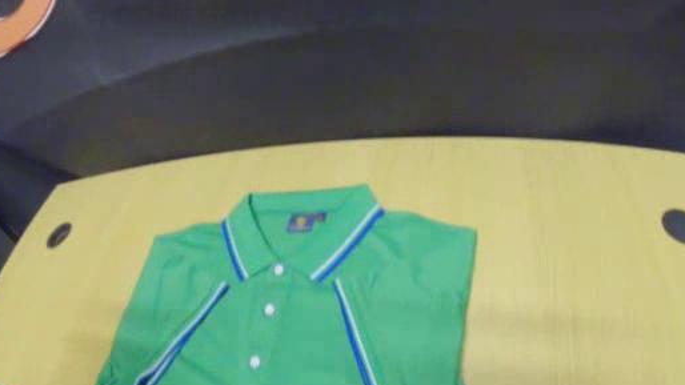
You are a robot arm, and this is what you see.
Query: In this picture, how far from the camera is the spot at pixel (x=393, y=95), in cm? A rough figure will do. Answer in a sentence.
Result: From where the picture was taken, the spot at pixel (x=393, y=95) is about 50 centimetres away.
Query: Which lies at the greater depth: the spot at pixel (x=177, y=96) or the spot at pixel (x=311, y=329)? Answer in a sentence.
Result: Between the spot at pixel (x=177, y=96) and the spot at pixel (x=311, y=329), the greater distance from the camera belongs to the spot at pixel (x=177, y=96).
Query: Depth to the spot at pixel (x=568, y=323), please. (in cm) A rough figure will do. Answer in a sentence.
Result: In this image, the depth of the spot at pixel (x=568, y=323) is roughly 31 centimetres.
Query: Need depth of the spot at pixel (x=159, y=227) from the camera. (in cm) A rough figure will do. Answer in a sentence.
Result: From the viewpoint of this photo, the spot at pixel (x=159, y=227) is 52 centimetres away.
